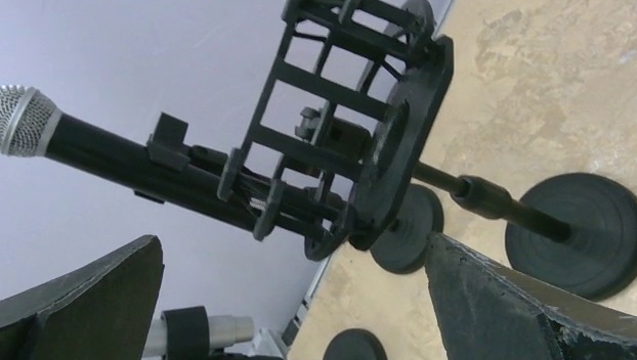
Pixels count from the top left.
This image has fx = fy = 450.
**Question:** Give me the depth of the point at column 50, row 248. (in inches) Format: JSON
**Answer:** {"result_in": 21}

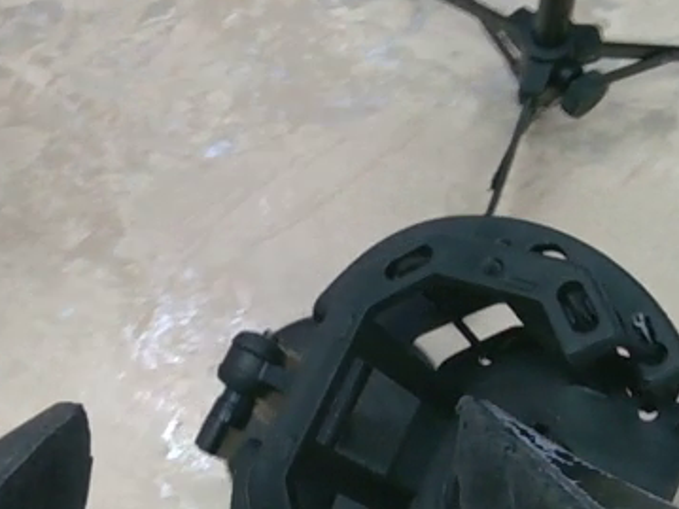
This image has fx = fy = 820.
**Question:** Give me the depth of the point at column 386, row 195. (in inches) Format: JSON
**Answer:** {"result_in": 17}

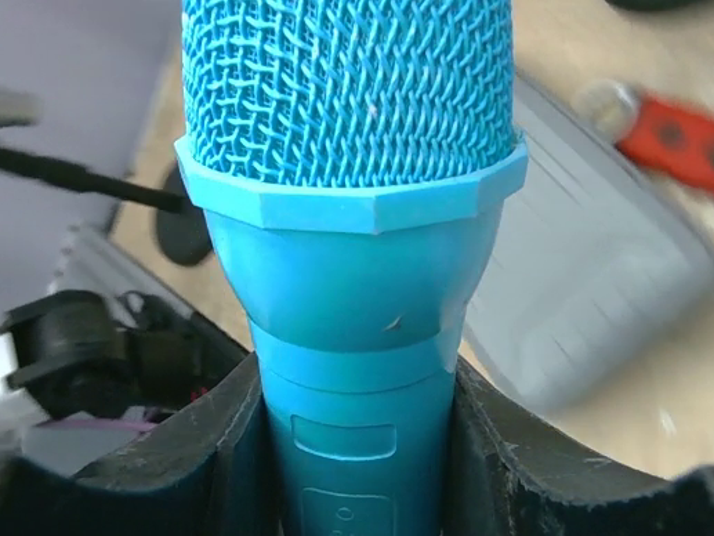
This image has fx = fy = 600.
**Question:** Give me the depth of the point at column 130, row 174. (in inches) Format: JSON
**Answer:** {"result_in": 29}

